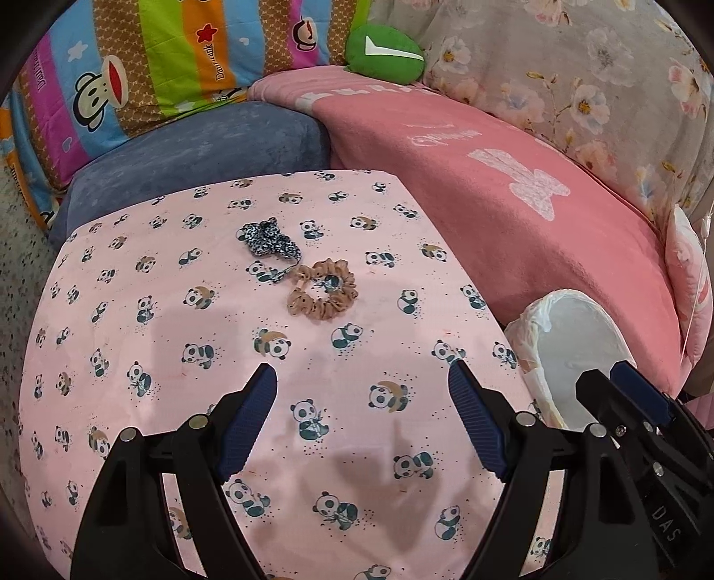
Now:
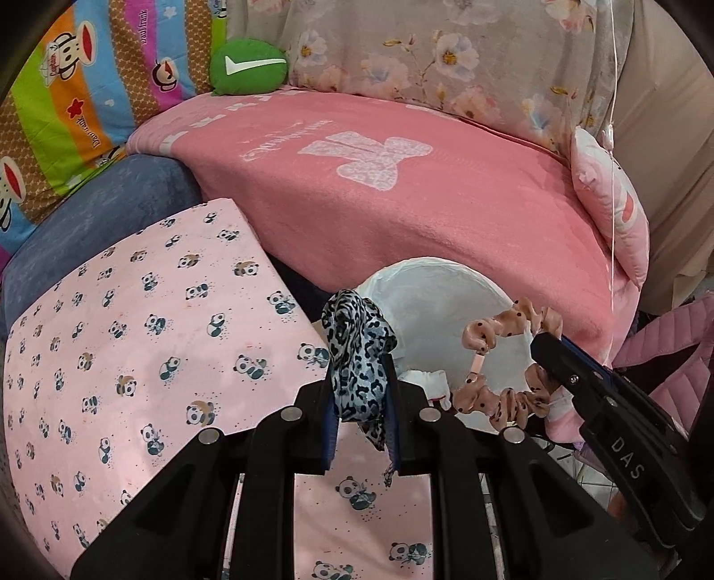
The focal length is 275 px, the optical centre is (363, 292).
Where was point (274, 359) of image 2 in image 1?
[472, 352]
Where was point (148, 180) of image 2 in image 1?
[282, 129]
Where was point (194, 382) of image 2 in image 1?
[383, 359]
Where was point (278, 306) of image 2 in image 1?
[471, 299]
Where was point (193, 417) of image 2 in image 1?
[379, 400]
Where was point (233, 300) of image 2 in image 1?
[425, 280]
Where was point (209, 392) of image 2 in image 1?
[402, 374]
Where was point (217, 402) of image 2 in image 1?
[413, 386]
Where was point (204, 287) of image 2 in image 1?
[389, 256]
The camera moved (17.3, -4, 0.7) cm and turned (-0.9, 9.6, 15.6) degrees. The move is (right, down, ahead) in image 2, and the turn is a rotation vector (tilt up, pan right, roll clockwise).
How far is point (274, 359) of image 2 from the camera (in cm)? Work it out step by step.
In image 1: (472, 352)
Lens distortion: too large to triangulate
Estimated depth: about 27.3 cm
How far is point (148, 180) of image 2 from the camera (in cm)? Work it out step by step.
In image 1: (282, 129)
Lens distortion: too large to triangulate
Estimated depth: about 52.1 cm
